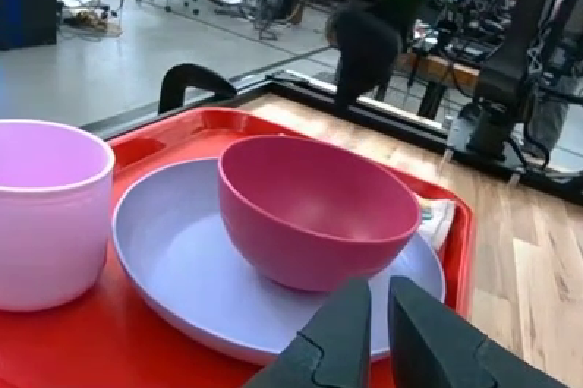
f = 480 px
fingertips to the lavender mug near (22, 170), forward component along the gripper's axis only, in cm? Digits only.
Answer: 19.3
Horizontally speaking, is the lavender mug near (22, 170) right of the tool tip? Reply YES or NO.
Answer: NO
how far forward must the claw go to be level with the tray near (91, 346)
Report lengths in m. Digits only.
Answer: 0.138
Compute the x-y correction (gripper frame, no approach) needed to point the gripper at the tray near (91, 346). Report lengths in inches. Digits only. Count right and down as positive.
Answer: (-6.1, 4.3)
